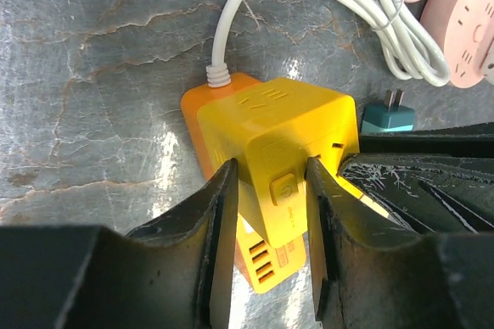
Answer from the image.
If I crop a thin strip at a time from the right side, which of the yellow-and-orange socket block near [272, 113] or the pink round power strip stays in the picture longer? Answer: the yellow-and-orange socket block
If the box drawn around the pink round power strip is expanded until it covers the yellow-and-orange socket block near [272, 113] too, which vertical edge of the box stays where it was, the left or right one? Answer: right
Suppose the wrist-camera picture is spun 180 degrees. Of the yellow-and-orange socket block near [272, 113] or the pink round power strip, which ends up closer to the image's top? Answer: the yellow-and-orange socket block
If the arm drove the camera straight at either of the yellow-and-orange socket block near [272, 113] or the pink round power strip at the same speed, which would leave less time to stop before impact? Answer: the yellow-and-orange socket block
If a function returns true when its first argument is nearer the camera, does `check(the pink round power strip, the yellow-and-orange socket block near [272, 113])` return true? Answer: no
